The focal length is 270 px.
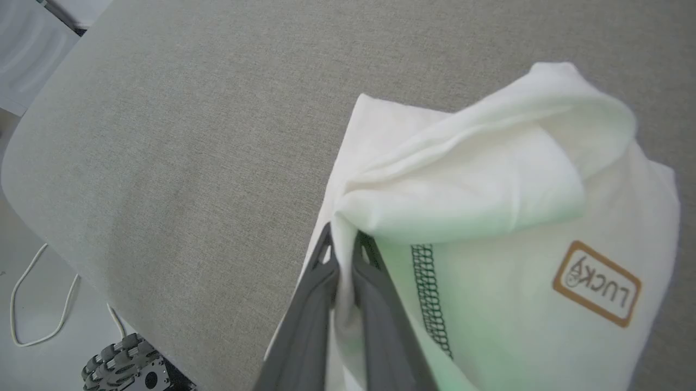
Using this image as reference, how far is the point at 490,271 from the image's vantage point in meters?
0.142

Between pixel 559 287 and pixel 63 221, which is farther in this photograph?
pixel 63 221

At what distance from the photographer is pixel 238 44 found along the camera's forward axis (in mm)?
275

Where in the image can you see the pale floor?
(43, 304)

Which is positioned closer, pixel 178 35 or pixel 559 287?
pixel 559 287

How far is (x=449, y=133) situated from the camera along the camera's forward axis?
0.400 feet

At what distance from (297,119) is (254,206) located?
7.7 centimetres

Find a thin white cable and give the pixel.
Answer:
(12, 312)

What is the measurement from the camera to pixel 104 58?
1.159 ft

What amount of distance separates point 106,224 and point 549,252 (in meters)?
0.353

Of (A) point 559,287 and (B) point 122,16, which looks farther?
(B) point 122,16

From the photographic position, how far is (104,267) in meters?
0.226

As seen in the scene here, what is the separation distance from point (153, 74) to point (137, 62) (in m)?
0.048

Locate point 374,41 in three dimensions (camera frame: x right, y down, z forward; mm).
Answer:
(25, -133, 229)

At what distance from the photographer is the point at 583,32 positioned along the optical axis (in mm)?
195

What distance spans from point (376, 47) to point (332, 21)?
6.2cm

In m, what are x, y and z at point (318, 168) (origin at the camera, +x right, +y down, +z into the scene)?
(-0.020, -0.019, 0.195)

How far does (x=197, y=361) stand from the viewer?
0.175m

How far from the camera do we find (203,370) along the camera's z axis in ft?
0.565
